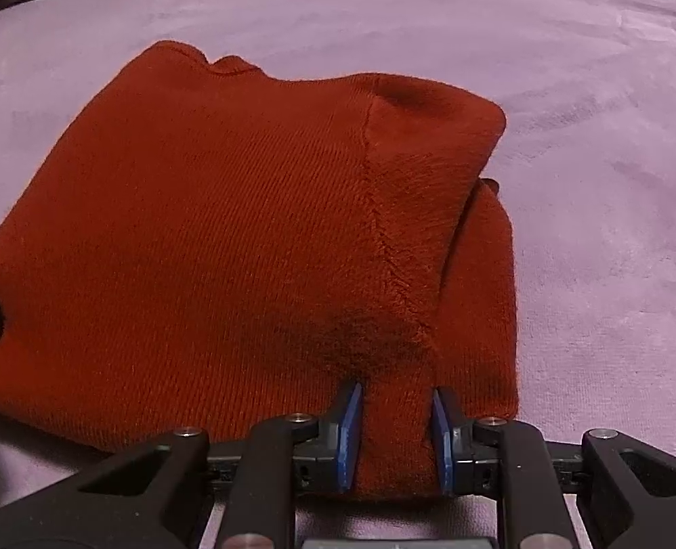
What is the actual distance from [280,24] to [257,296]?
0.402 m

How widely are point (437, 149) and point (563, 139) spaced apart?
0.437ft

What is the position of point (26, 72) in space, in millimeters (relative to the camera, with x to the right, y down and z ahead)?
(-372, -233, 478)

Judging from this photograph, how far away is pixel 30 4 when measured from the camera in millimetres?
797

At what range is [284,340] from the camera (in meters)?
0.149

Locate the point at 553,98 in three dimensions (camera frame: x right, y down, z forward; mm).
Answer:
(151, -127, 322)

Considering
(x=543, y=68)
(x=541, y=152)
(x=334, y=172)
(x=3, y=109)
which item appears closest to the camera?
(x=334, y=172)

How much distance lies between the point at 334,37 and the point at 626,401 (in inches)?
15.09

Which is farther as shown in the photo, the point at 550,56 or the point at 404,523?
the point at 550,56

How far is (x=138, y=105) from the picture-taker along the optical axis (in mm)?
242

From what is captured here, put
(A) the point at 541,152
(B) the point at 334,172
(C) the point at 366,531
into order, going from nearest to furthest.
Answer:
(C) the point at 366,531
(B) the point at 334,172
(A) the point at 541,152

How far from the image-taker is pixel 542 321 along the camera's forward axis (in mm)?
192

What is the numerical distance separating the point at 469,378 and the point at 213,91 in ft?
0.708

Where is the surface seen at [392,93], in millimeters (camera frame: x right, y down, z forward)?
(29, -101, 268)

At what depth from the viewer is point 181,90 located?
26.5 cm

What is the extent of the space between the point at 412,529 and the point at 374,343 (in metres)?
0.060

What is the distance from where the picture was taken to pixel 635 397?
0.534 feet

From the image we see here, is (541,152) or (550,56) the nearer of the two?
(541,152)

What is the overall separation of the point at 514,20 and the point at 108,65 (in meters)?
0.410

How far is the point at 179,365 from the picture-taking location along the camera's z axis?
149 millimetres

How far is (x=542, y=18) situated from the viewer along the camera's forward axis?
449 millimetres

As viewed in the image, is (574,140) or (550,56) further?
(550,56)

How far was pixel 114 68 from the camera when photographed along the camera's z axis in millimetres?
433
